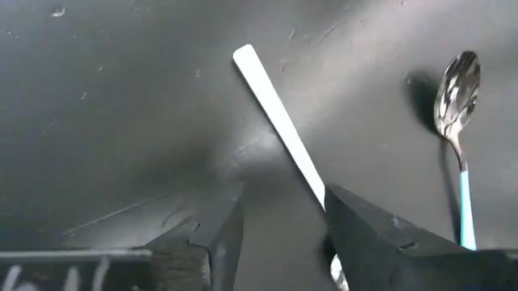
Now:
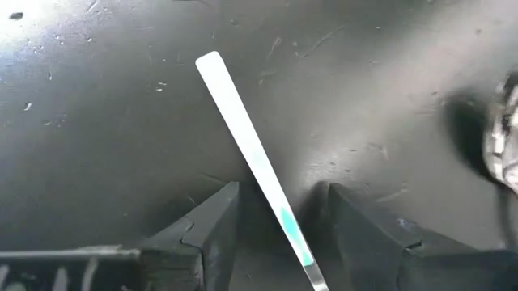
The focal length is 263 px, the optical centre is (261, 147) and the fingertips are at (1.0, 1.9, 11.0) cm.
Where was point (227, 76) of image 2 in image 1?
[260, 66]
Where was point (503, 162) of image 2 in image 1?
[445, 122]
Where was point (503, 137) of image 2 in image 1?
[445, 105]
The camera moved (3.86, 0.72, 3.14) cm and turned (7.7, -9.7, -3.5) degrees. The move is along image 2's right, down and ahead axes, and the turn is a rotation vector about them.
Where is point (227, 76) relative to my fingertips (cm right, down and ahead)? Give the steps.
Match in image 1: (260, 66)
Lens distortion: small
With the camera's turn undone = (260, 66) rotated by (-7.7, 9.7, 3.5) degrees = (308, 104)
Disparity in x = 308 - 227 = 81 px
Pixels from centre = 308 - 261 = 47 px
Depth = (focal length * move right - pixels from centre * move ahead) / disparity = (263 * 3.86 - 47 * 3.14) / 81 = (1015.18 - 147.58) / 81 = 867.6 / 81 = 10.7 cm
Right of the camera = (x - centre x) * depth / focal length = (227 - 261) * 10.7 / 263 = -1.4 cm
Down from the camera = (y - centre y) * depth / focal length = (76 - 147) * 10.7 / 263 = -2.9 cm
Offset = (right, down, depth) - fingertips = (-1.4, -2.9, 10.7) - (1.0, 1.9, 11.0) = (-2.4, -4.8, -0.3) cm
Between the fingers? no
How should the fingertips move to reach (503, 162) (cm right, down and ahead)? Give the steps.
Match in image 1: (445, 122)
Lens distortion: small, but the parallax is too slight for a reliable depth
Depth ~ 10.7 cm
Right of the camera ~ 10.0 cm
Down from the camera ~ 0.6 cm
Offset = (right, down, depth) - fingertips = (10.0, 0.6, 10.7) - (1.0, 1.9, 11.0) = (9.0, -1.3, -0.3) cm
Between the fingers? no
